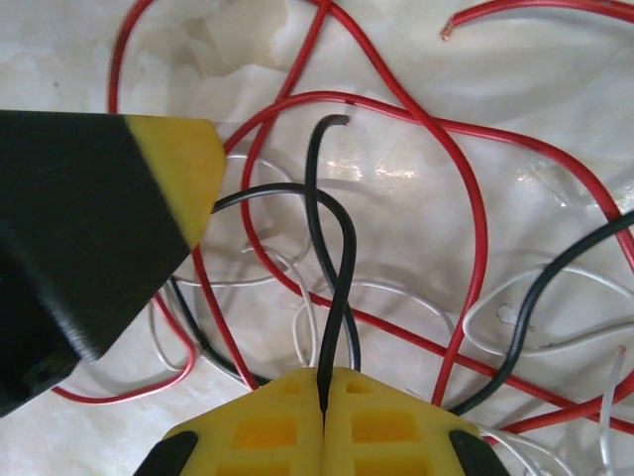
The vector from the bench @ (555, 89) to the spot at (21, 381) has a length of 15.3 centimeters.
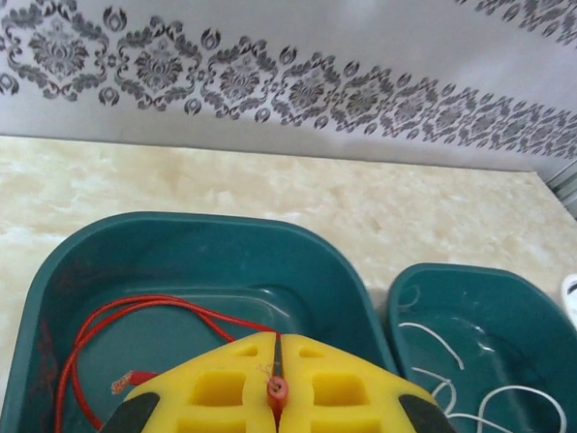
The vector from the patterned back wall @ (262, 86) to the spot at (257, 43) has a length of 3.8 centimeters.
